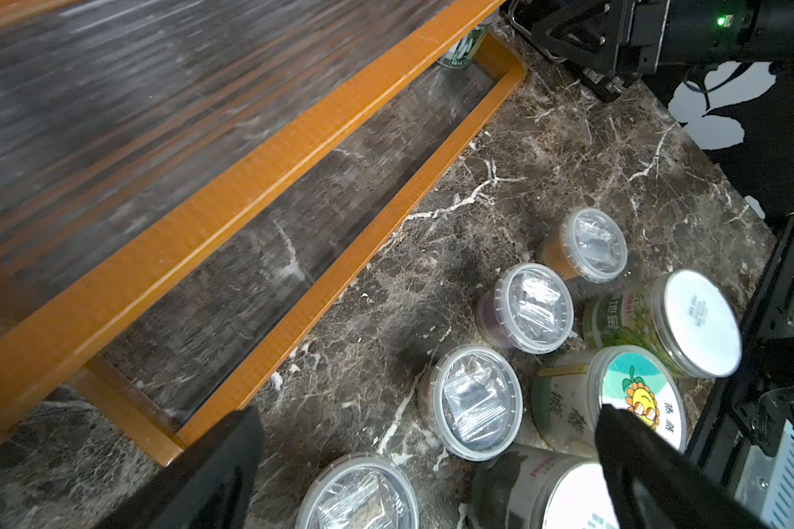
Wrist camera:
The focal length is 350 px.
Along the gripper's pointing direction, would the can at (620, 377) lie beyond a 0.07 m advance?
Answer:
Yep
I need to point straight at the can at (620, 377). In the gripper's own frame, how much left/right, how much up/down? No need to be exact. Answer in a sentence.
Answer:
The in-plane displacement from the gripper axis to the can at (620, 377) amounts to 0.14 m right and 0.13 m down.
